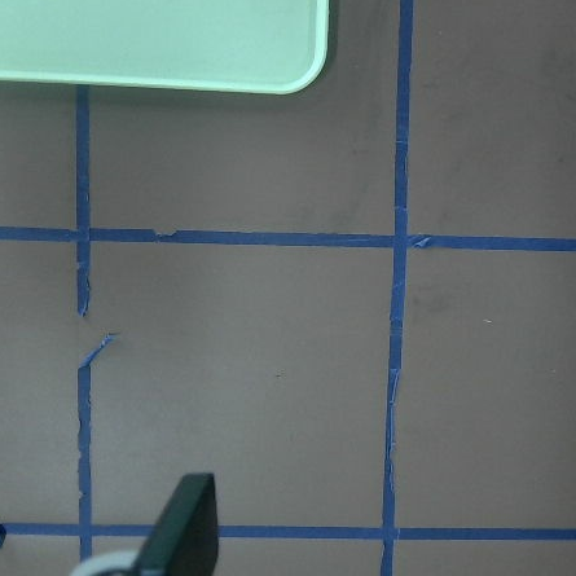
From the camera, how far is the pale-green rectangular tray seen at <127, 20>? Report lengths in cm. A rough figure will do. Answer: 44 cm
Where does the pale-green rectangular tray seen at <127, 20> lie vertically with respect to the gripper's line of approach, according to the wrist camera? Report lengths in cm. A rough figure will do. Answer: 21 cm up
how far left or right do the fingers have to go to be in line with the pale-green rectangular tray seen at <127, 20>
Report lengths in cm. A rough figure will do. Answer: 18 cm left
